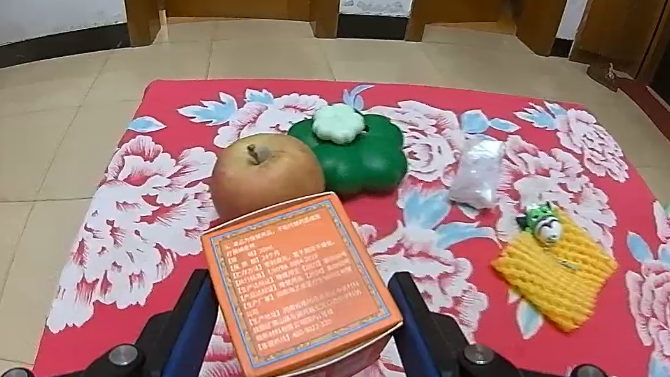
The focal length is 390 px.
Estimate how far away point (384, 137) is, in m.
0.301
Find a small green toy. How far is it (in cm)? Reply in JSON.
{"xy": [542, 222], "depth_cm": 24.4}
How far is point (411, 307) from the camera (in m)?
0.097
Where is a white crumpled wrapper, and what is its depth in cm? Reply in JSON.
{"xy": [478, 181], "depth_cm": 27.2}
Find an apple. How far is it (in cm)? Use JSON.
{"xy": [267, 171], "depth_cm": 21.9}
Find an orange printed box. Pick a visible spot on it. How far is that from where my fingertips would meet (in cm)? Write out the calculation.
Where the fingertips would meet: at (306, 280), depth ≈ 13.1 cm
Orange printed box: at (293, 267), depth ≈ 10.7 cm
Ahead = object depth - fingertip depth = 10.7 - 13.1 = -2.4 cm
Right of the fingertips ≈ -0.4 cm
Down from the fingertips ≈ -1.0 cm
Total distance = √(ahead² + right² + down²) = √((-2.4)² + (-0.4)² + (-1.0)²) = 2.6 cm
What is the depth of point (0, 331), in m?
0.675
